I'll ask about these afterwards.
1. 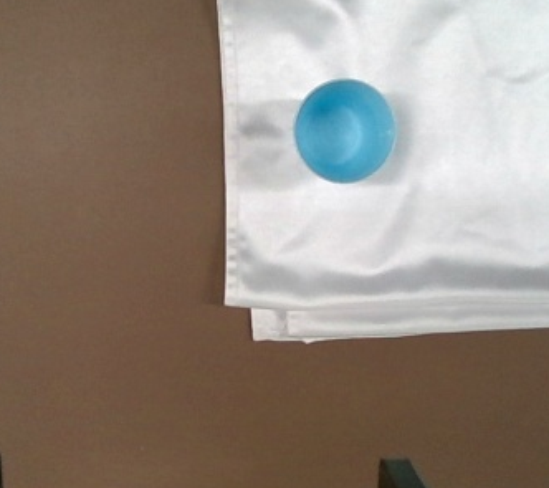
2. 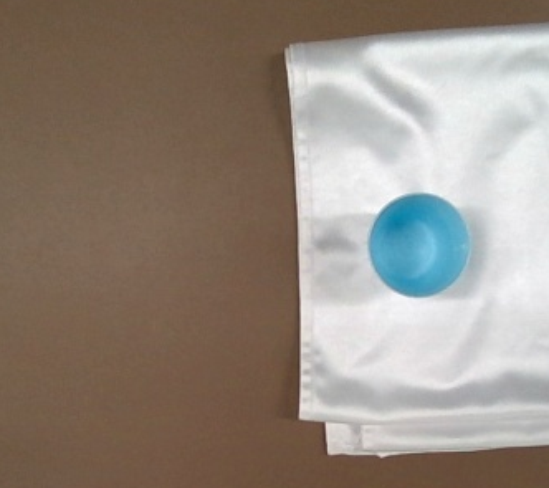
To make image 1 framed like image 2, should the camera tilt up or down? up
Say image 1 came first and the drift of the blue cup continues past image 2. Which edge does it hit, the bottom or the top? the bottom
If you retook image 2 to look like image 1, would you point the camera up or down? down
